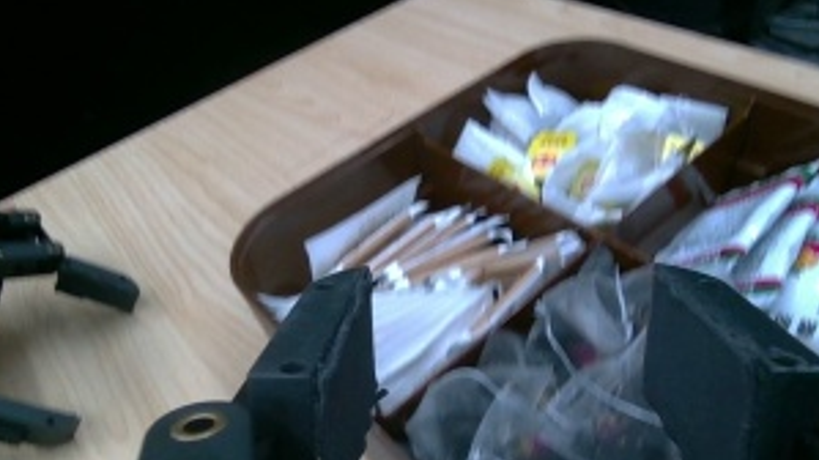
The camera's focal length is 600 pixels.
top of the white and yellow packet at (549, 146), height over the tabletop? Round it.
about 2 inches
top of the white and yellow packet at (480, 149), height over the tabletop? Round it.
about 2 inches
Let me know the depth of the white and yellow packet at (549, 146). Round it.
about 12 inches
